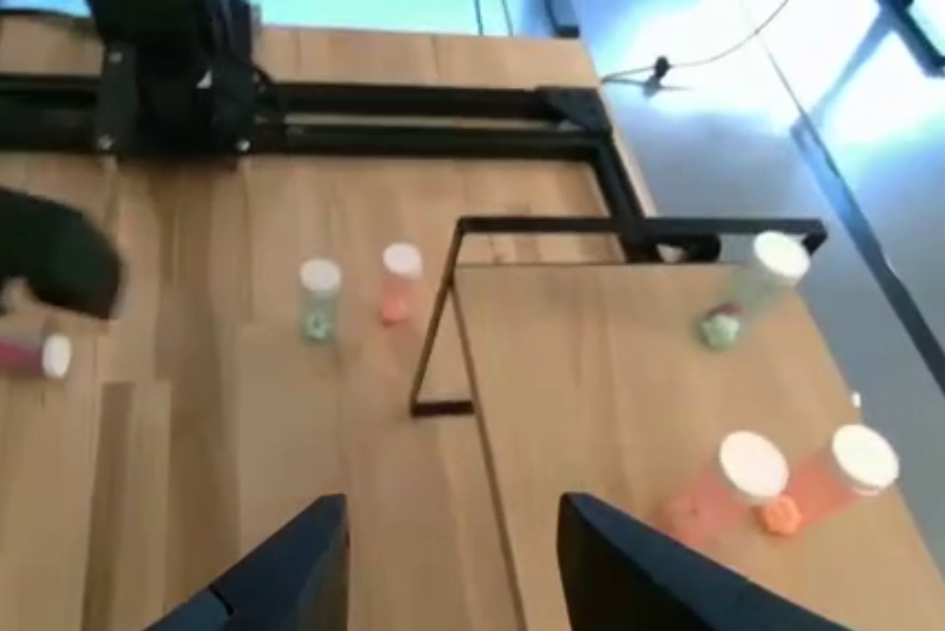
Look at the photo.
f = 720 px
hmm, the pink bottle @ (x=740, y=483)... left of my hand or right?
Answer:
Right
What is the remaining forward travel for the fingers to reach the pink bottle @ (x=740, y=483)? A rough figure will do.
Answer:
14 cm
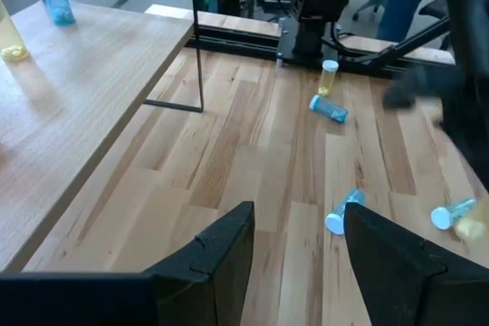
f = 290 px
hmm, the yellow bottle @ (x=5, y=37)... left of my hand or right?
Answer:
Left
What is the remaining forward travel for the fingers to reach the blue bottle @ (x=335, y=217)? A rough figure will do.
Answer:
21 cm
